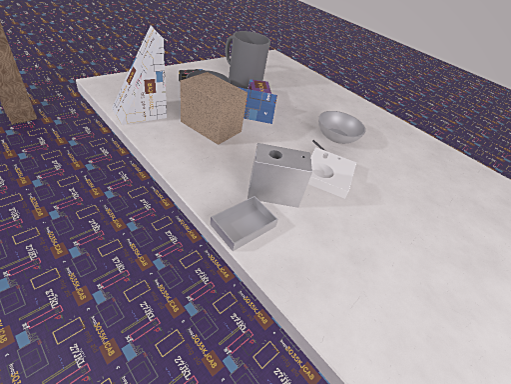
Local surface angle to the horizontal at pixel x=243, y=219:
0°
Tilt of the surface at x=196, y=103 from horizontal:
90°
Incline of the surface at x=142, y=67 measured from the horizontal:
60°
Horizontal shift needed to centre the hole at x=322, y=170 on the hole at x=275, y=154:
0.11 m
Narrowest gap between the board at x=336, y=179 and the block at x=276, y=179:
0.02 m
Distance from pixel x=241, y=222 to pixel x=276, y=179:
0.08 m
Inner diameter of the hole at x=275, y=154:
0.02 m
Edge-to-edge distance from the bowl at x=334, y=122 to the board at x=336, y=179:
0.05 m
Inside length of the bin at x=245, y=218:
0.08 m
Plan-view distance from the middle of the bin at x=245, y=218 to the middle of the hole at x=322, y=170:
0.19 m
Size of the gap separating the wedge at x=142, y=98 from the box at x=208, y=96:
0.03 m
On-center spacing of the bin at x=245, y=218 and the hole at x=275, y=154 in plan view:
0.08 m
